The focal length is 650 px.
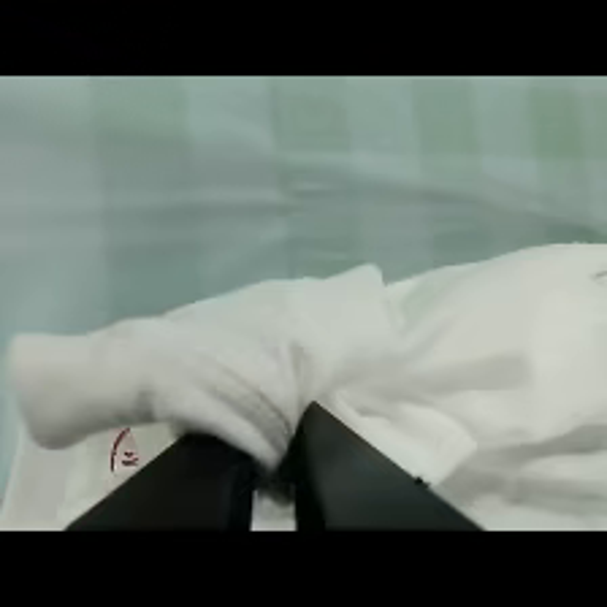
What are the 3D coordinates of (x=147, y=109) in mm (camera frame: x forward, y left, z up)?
(261, 54, 82)

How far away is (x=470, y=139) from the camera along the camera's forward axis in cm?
33.2

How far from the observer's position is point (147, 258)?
0.843ft

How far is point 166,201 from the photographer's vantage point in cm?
26.2

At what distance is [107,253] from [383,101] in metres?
0.152

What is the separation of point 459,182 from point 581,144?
92mm

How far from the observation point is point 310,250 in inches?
11.31

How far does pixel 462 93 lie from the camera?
1.095 feet

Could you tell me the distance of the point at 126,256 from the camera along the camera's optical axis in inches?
9.98

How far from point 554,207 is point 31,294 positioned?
26.9 cm

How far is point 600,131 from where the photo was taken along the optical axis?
0.371 m

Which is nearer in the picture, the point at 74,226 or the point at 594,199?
the point at 74,226

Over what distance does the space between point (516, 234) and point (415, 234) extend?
0.209ft

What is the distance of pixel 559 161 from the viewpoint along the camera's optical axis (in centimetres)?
35.7

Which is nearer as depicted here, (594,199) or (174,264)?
(174,264)

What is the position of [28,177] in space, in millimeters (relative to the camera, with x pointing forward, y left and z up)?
(240, 94, 51)

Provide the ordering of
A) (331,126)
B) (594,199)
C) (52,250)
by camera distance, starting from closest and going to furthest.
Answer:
(52,250) → (331,126) → (594,199)

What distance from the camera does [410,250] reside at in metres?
0.309

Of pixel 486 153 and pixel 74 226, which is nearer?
pixel 74 226

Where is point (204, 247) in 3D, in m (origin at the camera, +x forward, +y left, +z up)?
(0.267, 0.032, 0.027)

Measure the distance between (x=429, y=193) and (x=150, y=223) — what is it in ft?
0.458

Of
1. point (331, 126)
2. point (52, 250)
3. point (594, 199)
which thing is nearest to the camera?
point (52, 250)

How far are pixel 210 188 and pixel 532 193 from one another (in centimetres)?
18.0
